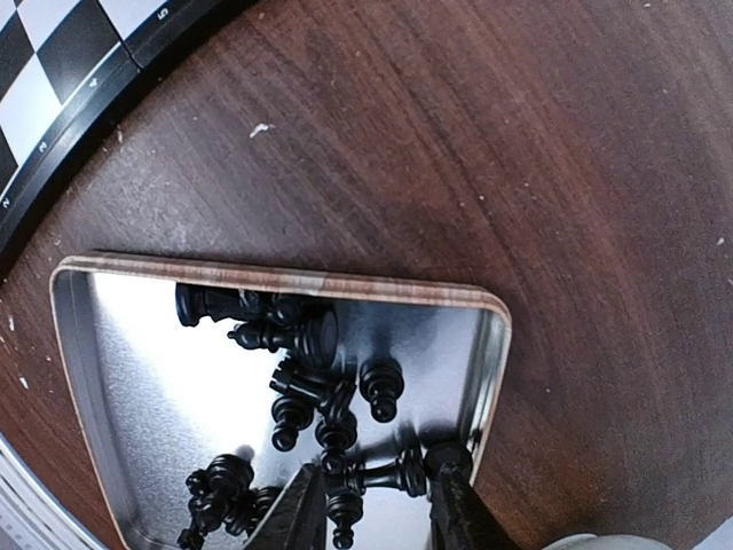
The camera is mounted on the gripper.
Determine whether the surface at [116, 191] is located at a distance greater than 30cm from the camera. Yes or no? no
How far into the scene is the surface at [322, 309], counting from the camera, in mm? The depth is 121mm.
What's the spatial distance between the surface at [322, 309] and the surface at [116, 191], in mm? approx 90mm
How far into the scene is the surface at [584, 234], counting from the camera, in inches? Its depth is about 4.9in.
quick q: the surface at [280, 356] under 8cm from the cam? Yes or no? no
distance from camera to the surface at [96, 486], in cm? It's about 15.3cm away.
